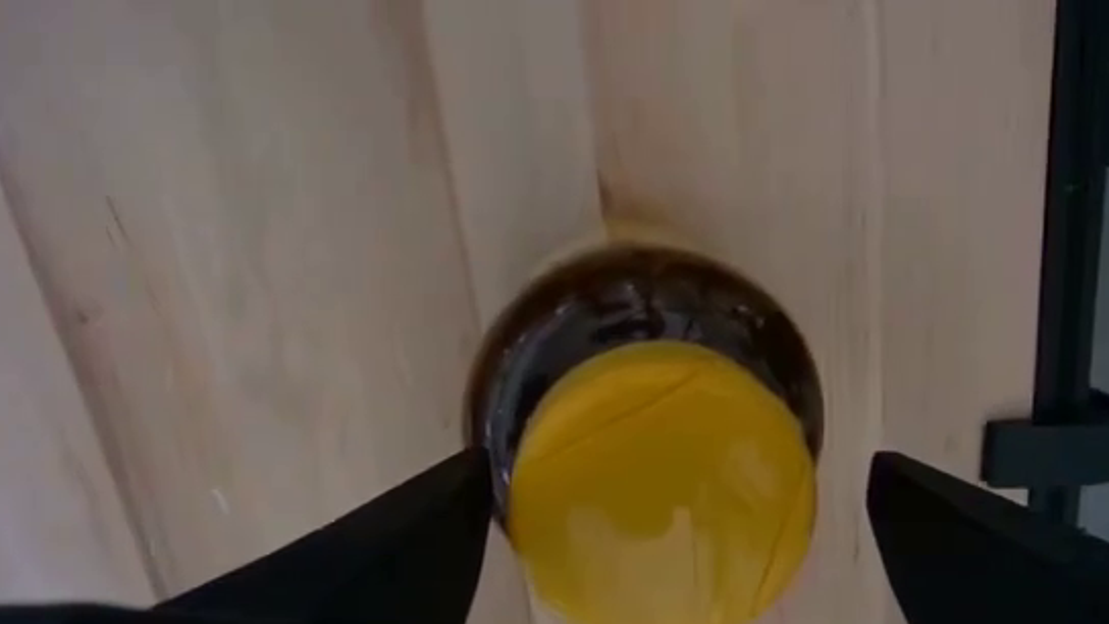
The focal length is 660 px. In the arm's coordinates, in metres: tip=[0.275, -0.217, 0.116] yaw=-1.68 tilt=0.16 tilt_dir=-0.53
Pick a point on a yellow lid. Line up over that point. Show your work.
Yellow lid: at (659, 490)
Spot straight below the gripper: (693, 488)
Gap right in the picture ~ -0.008 m
Gap up in the picture ~ 0.005 m
Picture right, in the arm's axes = (cos(yaw), sin(yaw)) = (cos(-1.68), sin(-1.68)) = (-0.109, -0.994)
Picture up, in the arm's axes = (-sin(yaw), cos(yaw)) = (0.994, -0.109)
Move = gap right * picture right + gap up * picture up = -0.008 * (-0.109, -0.994) + 0.005 * (0.994, -0.109) = (0.006, 0.007) m
Goal = tip + move = (0.275, -0.217) + (0.006, 0.007) = (0.281, -0.210) m
Distance to move = sqrt(0.006**2 + 0.007**2) = 0.009 m
Lined up before moving (within 0.02 m)? 0.009 < 0.02, so yes
